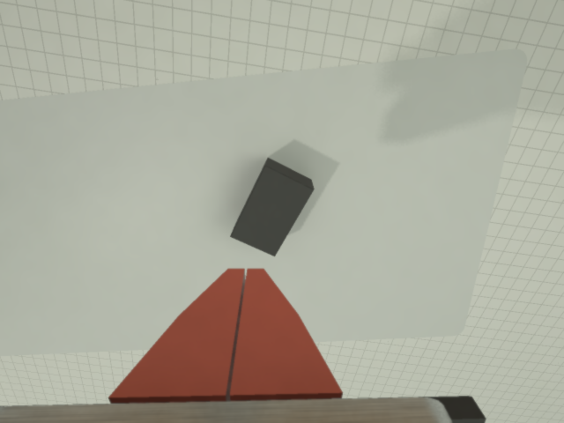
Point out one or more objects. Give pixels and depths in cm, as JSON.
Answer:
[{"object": "box", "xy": [272, 207], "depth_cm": 18.6}]

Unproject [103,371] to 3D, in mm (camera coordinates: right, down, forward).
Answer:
(-197, 176, 294)

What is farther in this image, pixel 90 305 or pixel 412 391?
pixel 412 391

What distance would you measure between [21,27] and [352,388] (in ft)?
1.364

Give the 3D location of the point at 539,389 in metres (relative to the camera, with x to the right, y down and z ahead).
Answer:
(0.280, 0.194, 0.290)

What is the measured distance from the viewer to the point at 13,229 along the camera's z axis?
226 millimetres

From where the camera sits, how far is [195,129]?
19.1cm

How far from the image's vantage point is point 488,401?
29.9 centimetres

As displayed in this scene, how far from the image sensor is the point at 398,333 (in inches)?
10.33

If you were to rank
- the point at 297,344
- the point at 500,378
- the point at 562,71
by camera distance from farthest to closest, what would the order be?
the point at 500,378 → the point at 562,71 → the point at 297,344

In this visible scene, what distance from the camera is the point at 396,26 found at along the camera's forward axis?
165 mm

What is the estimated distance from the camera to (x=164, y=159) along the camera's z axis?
0.657 feet

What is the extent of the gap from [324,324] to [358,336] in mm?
37

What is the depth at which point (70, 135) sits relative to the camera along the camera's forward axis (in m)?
0.195

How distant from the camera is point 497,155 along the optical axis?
0.193 metres

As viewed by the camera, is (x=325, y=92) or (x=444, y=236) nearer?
(x=325, y=92)

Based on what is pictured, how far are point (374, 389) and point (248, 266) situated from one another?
20.8cm

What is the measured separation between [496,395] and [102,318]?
1.399 feet
